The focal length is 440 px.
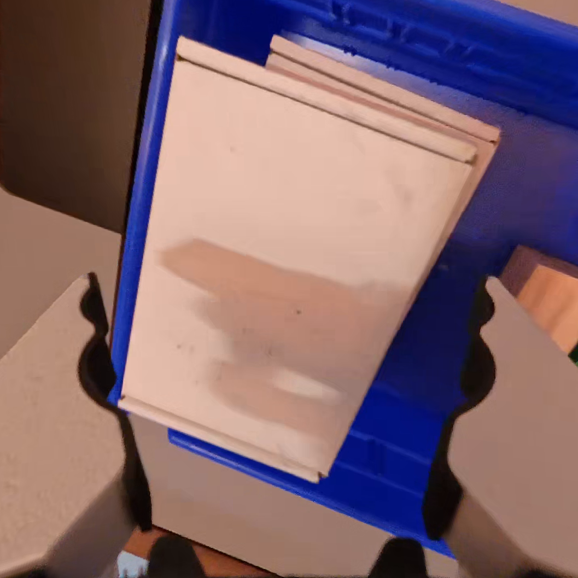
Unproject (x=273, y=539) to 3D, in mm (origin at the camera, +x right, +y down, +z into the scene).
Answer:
(-14, 224, 377)

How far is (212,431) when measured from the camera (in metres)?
0.204

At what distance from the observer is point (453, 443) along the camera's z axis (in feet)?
0.241

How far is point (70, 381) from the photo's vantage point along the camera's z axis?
8.7 cm

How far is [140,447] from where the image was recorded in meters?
0.371

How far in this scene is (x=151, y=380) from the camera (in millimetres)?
201

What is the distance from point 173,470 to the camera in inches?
14.65

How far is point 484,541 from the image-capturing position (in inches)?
2.47

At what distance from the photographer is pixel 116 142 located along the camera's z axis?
282mm

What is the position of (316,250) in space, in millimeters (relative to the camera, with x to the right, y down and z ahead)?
(10, -14, 164)

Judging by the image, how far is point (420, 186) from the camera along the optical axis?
5.86 inches
